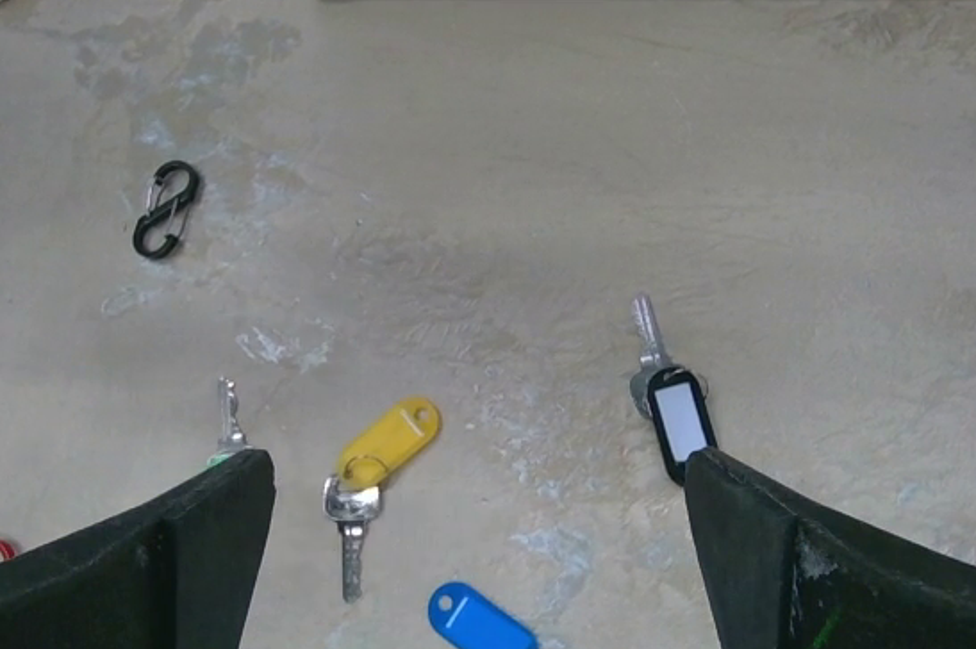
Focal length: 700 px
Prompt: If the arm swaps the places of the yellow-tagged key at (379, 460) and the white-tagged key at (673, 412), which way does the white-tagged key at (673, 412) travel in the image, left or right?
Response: left

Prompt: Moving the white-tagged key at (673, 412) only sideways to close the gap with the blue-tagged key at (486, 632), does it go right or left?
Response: left

